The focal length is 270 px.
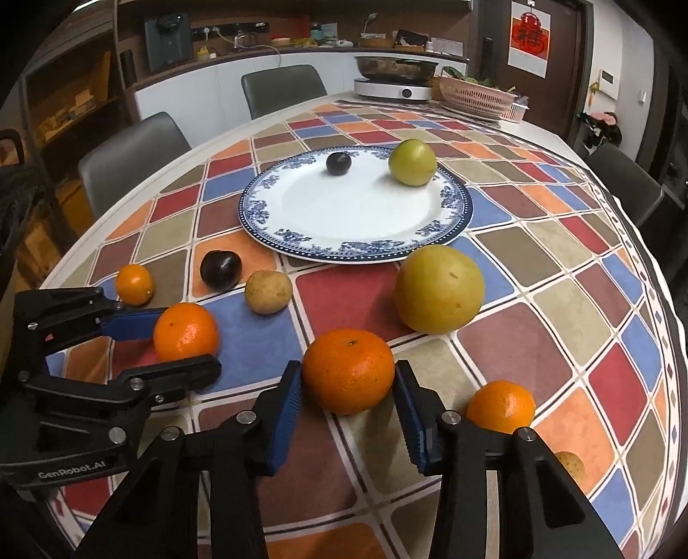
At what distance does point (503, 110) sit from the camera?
19.61 inches

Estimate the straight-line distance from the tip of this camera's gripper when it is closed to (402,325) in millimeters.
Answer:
43

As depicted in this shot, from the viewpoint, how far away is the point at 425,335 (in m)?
0.15

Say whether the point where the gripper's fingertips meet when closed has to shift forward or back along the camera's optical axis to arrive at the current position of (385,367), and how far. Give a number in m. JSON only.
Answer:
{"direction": "back", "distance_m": 0.025}

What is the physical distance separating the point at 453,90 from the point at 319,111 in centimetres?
36.3

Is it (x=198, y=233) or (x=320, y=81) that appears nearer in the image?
(x=198, y=233)

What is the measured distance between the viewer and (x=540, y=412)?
0.11 metres

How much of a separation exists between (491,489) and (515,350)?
84 millimetres

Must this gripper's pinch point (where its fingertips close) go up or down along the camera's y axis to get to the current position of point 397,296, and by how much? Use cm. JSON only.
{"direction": "up", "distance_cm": 3.6}

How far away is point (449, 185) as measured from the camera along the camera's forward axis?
0.787 ft

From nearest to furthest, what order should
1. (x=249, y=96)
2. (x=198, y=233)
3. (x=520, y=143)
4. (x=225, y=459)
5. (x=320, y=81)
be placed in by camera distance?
(x=225, y=459) → (x=198, y=233) → (x=520, y=143) → (x=249, y=96) → (x=320, y=81)

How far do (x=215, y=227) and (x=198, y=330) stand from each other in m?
0.14

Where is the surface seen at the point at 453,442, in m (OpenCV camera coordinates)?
(0.031, 0.044, 0.066)

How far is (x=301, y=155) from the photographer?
290 millimetres

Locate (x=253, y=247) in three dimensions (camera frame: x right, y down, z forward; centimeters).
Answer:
(-7.5, -3.9, 20.0)

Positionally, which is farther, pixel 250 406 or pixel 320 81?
pixel 320 81

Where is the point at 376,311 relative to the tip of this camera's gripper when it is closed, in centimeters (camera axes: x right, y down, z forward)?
(1.6, -2.8, 3.0)

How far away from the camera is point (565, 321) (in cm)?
14.8

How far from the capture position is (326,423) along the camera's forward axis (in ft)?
0.39

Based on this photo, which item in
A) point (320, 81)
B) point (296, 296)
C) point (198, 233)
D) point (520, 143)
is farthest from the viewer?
point (320, 81)

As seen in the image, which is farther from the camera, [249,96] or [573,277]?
[249,96]

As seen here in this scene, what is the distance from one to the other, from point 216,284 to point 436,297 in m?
0.14

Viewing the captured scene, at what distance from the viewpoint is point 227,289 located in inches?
6.81

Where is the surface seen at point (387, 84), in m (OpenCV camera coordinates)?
(0.110, -0.595, 0.562)

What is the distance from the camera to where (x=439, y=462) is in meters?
0.06

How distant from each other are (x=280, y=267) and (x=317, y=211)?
0.223 ft

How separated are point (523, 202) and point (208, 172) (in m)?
0.42
